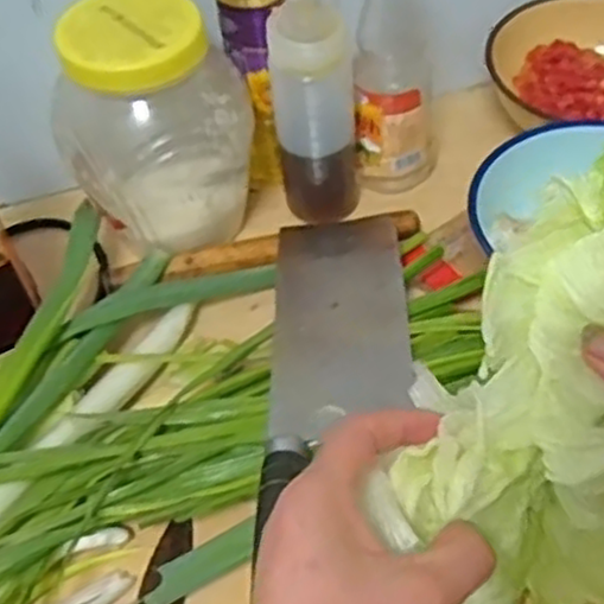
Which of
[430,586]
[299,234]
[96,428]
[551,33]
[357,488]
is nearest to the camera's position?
[430,586]

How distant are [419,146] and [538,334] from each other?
360 mm

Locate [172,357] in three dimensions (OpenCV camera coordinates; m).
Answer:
(-0.086, 0.038, 0.568)

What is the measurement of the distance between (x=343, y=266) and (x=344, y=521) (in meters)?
0.34

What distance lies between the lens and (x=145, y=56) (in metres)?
0.52

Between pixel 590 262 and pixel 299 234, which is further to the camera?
pixel 299 234

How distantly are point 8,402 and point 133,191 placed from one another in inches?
6.38

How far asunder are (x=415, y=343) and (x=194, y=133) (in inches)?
7.75

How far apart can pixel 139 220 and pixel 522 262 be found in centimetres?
34.7

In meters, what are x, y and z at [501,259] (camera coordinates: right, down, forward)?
(0.077, -0.016, 0.321)

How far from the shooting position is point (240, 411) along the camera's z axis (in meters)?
0.51

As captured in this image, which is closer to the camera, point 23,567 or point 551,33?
point 23,567

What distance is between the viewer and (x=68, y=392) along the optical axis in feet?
1.81

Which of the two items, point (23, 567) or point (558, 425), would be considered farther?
point (23, 567)

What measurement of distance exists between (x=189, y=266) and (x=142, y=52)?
15.5 centimetres

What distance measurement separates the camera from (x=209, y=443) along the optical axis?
50.2 centimetres

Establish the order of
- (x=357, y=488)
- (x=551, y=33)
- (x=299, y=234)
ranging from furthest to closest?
(x=551, y=33), (x=299, y=234), (x=357, y=488)

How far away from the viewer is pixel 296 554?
0.26m

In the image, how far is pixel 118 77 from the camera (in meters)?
0.52

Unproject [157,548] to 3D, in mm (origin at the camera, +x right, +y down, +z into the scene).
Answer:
(-86, 148, 501)

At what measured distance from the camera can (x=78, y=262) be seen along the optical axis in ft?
1.97

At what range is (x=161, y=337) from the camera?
58.8 centimetres

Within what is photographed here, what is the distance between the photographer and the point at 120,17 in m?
0.55
